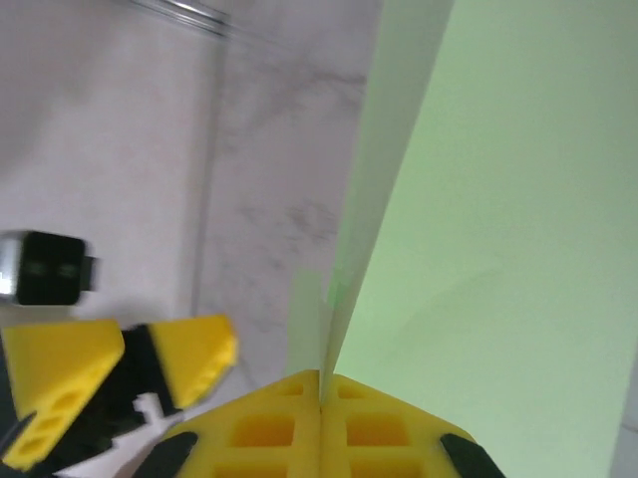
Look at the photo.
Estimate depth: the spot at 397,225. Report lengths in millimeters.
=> 179
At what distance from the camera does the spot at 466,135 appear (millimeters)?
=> 173
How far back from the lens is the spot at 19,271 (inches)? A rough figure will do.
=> 8
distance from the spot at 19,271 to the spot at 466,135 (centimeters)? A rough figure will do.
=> 24
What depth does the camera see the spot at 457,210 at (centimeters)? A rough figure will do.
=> 17
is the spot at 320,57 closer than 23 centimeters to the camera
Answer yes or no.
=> no
